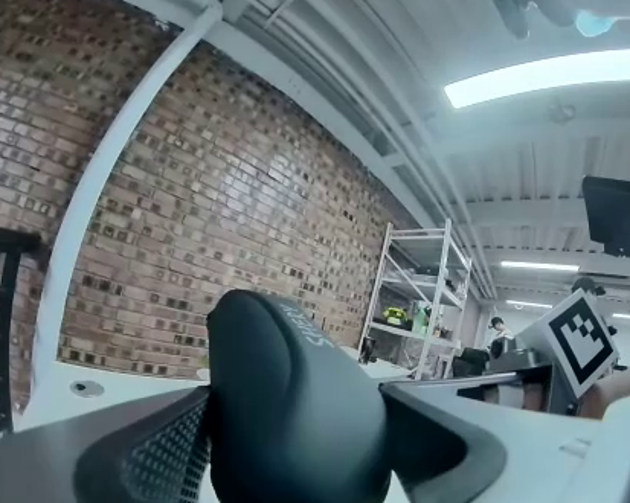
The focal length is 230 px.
camera range to the point at [420, 259] = 2.57 metres.
farther-by the point at [441, 351] vs the point at [430, 189] = 1.06 metres.
farther from camera (the point at [299, 183] vs the point at [225, 241]) = The point at [299, 183].
the point at [318, 235] depth value = 1.65 metres.
